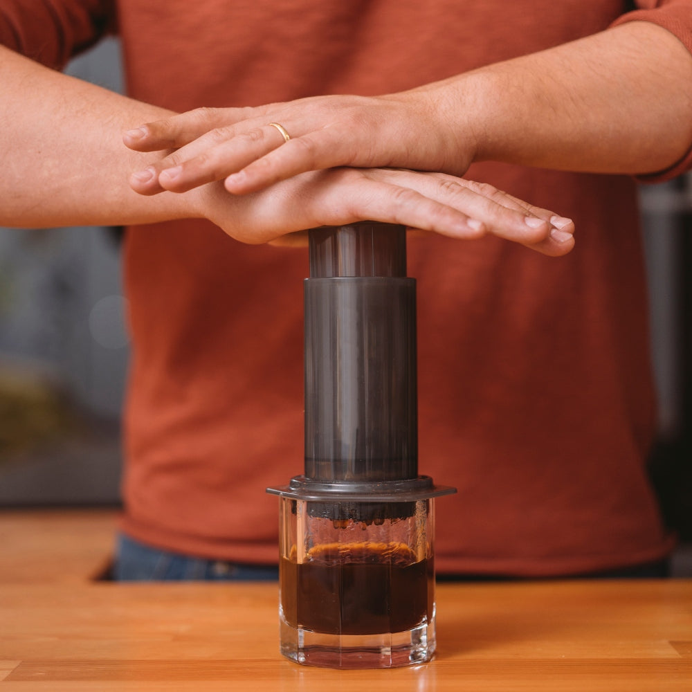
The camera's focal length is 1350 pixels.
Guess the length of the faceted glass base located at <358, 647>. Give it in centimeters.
9 cm
